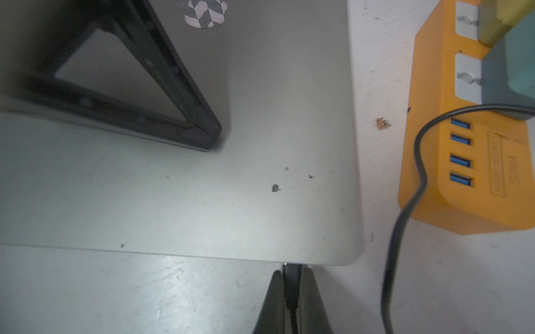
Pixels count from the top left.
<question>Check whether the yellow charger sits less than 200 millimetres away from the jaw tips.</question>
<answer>yes</answer>
